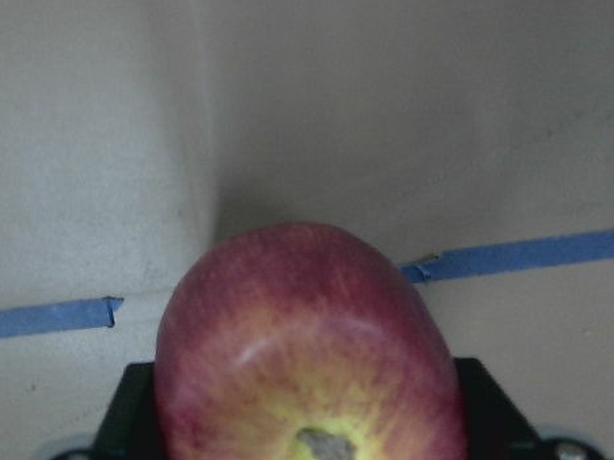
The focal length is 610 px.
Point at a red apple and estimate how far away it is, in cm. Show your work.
Position in the image: (305, 362)
Edge pixels: (156, 351), (449, 351)
Size in pixels = 449 - 156 = 293 px
True size ≈ 6.7 cm
Depth = focal length × true size / size in pixels = 610 × 6.7 / 293 = 13.9 cm
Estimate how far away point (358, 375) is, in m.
0.128
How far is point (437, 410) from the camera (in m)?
0.131
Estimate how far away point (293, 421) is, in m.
0.128
